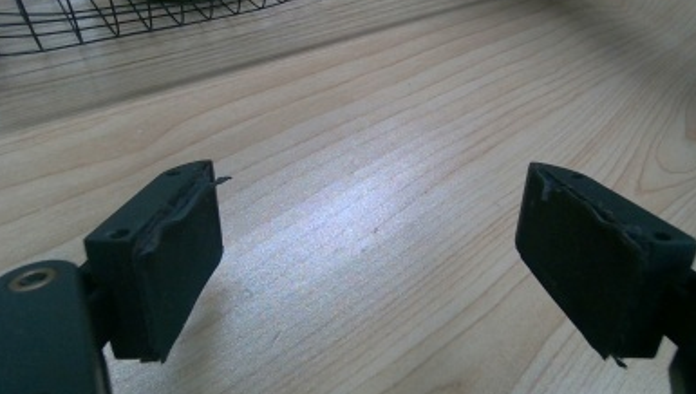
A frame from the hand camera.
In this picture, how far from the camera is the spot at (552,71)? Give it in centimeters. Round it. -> 23 centimeters
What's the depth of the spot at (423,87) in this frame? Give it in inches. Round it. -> 8 inches
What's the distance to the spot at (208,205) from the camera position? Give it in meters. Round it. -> 0.09 meters
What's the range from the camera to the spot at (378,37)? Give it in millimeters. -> 207 millimeters
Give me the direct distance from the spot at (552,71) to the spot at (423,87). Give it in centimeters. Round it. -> 9 centimeters
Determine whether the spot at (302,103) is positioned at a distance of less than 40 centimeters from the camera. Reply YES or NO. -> YES
